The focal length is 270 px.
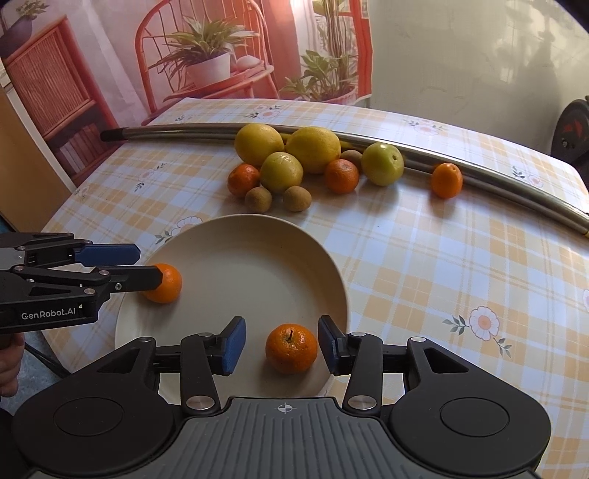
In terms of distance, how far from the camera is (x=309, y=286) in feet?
0.73

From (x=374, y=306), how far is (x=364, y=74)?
1.14 m

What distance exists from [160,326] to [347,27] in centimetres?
113.3

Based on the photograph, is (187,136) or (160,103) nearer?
(187,136)

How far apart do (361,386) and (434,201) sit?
25.9 centimetres

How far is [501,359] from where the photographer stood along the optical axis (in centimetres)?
15.5

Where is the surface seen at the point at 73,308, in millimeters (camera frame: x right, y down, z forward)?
(-113, 27, 115)

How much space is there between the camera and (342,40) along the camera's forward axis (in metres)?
0.79

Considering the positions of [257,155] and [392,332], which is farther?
[257,155]

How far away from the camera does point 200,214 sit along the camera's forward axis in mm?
306

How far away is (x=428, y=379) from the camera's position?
0.06 m

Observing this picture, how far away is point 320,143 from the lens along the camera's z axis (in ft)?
0.90

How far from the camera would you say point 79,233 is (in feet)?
1.12

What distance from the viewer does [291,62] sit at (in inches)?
30.57

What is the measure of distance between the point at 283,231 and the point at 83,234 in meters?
0.32

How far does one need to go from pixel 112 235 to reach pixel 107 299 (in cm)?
21.7

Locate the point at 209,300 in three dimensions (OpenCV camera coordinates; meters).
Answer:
(-0.064, 0.038, 0.233)

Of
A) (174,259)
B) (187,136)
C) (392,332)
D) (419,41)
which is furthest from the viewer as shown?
(419,41)

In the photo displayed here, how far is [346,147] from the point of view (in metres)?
0.31

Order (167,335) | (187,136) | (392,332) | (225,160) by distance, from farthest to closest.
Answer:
(187,136) → (225,160) → (167,335) → (392,332)

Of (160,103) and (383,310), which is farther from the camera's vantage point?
(160,103)

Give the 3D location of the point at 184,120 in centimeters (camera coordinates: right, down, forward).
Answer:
(-20.3, -28.2, 49.1)

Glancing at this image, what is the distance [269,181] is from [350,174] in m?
0.08
